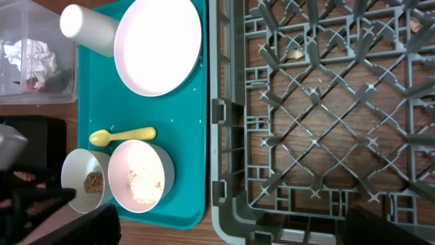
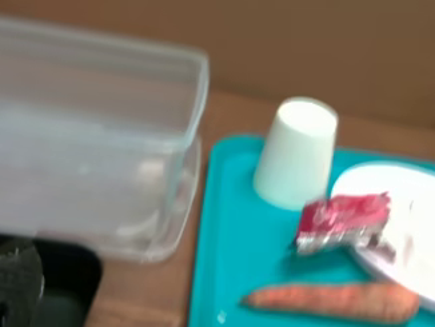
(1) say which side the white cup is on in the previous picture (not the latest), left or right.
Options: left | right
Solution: left
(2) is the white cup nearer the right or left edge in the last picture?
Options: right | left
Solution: right
